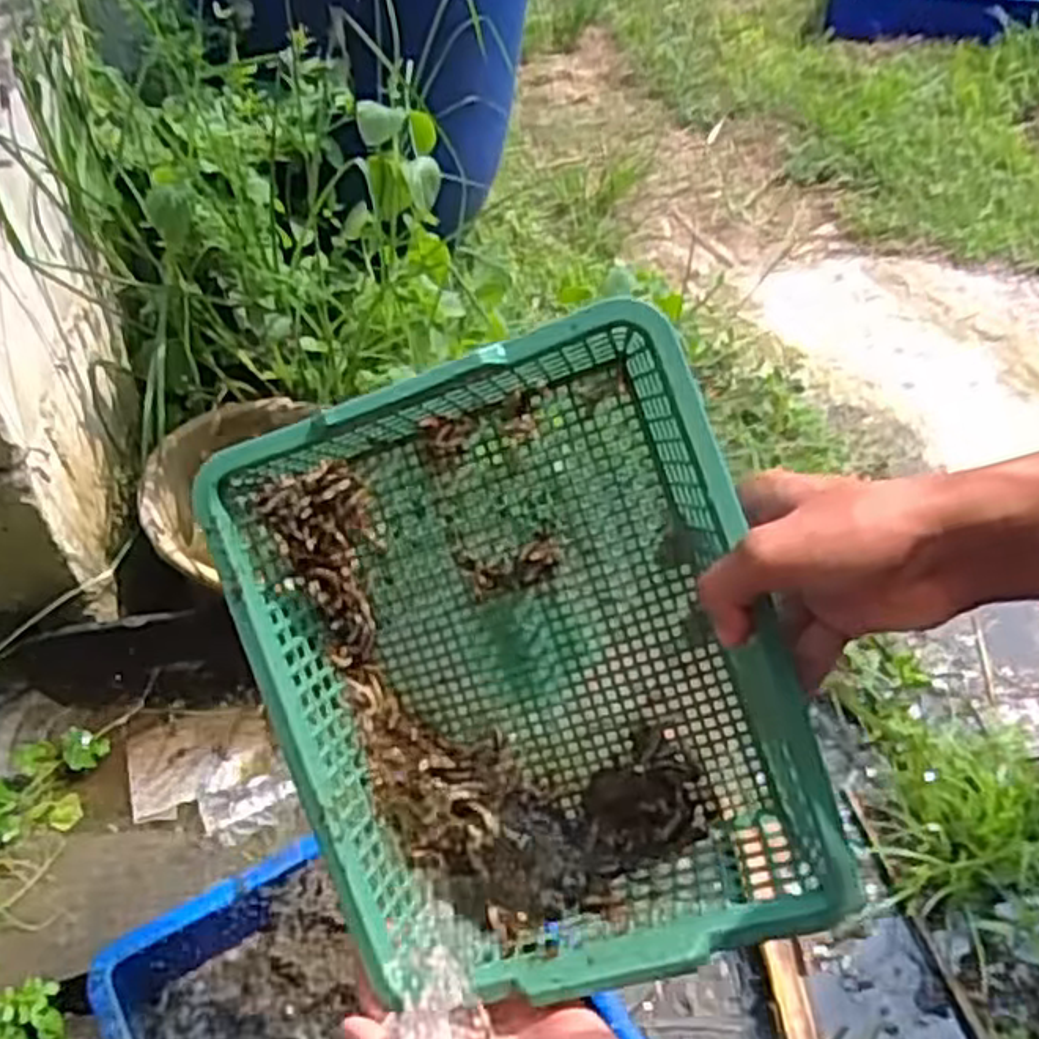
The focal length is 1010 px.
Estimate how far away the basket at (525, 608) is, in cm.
48.9
